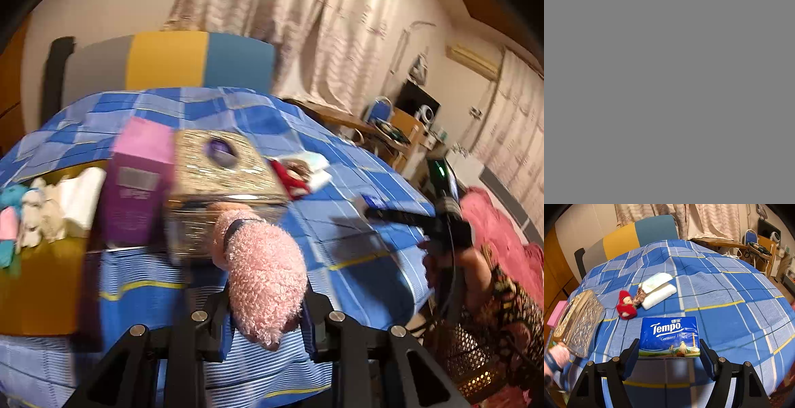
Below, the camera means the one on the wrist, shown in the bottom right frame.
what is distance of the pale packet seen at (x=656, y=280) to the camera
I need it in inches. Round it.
It's 9 inches away.
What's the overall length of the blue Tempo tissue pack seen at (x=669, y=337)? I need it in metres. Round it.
I'd say 0.07 metres.
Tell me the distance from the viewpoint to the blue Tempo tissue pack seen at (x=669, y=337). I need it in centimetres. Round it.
Around 11 centimetres.
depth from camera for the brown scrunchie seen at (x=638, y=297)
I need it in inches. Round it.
I'd say 9 inches.
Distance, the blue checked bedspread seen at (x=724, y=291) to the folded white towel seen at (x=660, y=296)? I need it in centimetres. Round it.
They're about 17 centimetres apart.
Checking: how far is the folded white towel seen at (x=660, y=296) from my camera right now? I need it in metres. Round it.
0.24 metres or so.
